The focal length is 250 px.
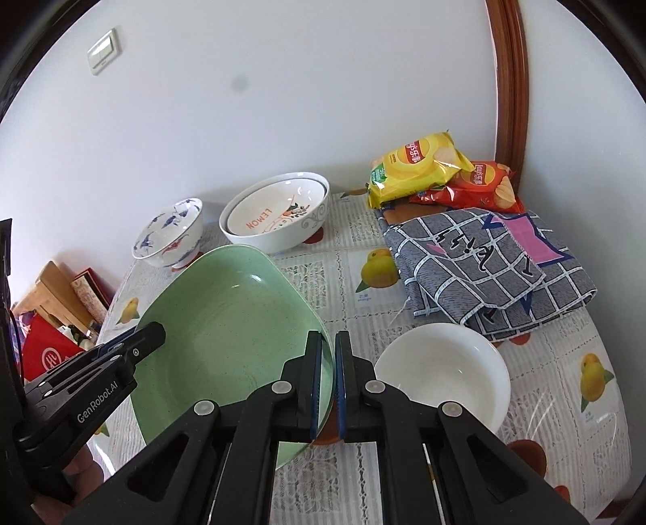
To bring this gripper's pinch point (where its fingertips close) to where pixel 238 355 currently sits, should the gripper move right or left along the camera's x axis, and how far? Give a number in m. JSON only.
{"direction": "left", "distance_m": 0.058}

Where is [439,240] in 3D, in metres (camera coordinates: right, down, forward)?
(0.144, -0.045, 0.297)

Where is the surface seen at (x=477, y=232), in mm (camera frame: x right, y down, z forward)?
(197, -58, 284)

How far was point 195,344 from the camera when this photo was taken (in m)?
0.154

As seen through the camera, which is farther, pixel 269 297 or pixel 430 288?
pixel 430 288

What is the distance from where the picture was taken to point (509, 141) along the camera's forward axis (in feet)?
1.286

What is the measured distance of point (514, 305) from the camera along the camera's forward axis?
231mm

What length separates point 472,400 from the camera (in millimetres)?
182

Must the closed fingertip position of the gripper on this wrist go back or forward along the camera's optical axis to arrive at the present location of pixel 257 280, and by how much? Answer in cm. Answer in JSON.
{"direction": "forward", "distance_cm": 3.9}

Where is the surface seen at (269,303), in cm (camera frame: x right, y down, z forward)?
(-3.8, 1.8, 16.1)

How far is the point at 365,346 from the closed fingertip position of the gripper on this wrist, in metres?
0.150

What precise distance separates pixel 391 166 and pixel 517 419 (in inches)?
15.81

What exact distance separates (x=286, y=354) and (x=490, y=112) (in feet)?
2.022

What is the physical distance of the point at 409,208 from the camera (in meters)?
0.399

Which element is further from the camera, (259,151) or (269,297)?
(259,151)

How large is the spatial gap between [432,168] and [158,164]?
55.0 centimetres

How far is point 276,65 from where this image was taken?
1.052ft

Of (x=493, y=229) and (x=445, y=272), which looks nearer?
(x=445, y=272)

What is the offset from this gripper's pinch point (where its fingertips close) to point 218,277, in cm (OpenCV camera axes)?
(-7.9, -3.5, 3.6)

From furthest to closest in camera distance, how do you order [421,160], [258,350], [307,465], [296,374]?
[421,160], [307,465], [258,350], [296,374]

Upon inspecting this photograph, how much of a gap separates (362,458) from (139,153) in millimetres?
668

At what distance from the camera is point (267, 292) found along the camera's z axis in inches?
6.46

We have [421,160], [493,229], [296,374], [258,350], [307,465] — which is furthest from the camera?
[421,160]

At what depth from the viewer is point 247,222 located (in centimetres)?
44.2

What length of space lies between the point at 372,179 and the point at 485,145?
33.4 centimetres

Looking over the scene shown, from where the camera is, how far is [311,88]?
0.362 m

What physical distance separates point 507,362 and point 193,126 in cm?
63.5
